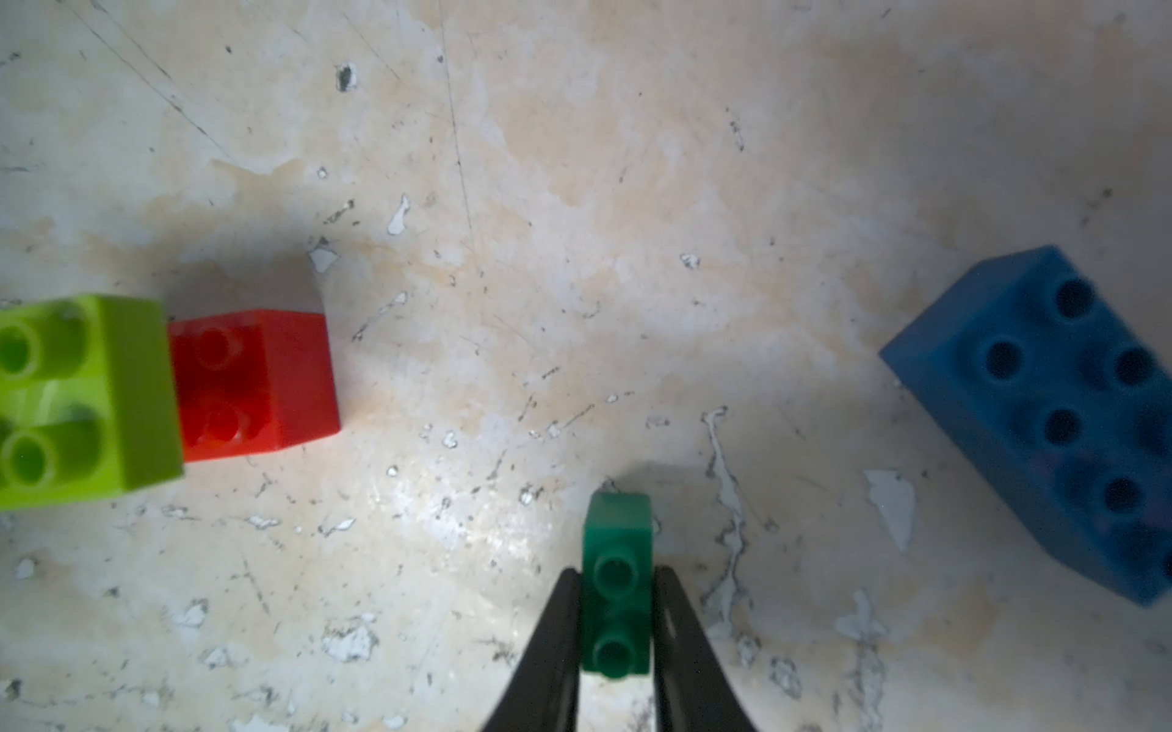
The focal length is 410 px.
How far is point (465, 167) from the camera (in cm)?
10.8
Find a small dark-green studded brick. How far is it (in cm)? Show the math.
Position in the image: (618, 538)
Opposite edges: (582, 584), (652, 586)
Size in the image = sqrt((652 - 582)^2 + (586 - 584)^2) = 70 px
Physical size ≈ 1.4 cm
Depth = focal length * physical size / size in the image = 410 * 1.4 / 70 = 8.2 cm
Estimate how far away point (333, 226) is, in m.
0.11
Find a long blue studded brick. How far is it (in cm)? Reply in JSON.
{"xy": [1045, 406], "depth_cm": 7.8}
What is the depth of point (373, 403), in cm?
11.2
